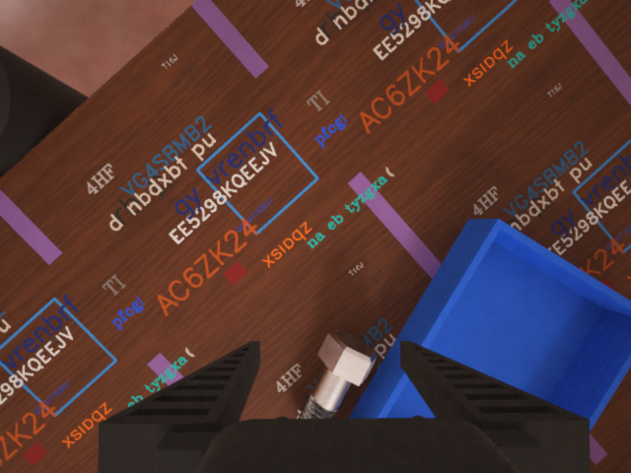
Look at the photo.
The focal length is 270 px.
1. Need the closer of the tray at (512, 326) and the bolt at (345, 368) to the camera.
the bolt
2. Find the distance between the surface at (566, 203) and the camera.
19.5 cm
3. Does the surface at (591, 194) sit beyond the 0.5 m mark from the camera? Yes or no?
no
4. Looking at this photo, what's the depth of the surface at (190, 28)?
18.0 cm
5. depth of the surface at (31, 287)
18.4 cm
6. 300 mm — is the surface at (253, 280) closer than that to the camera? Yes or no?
yes
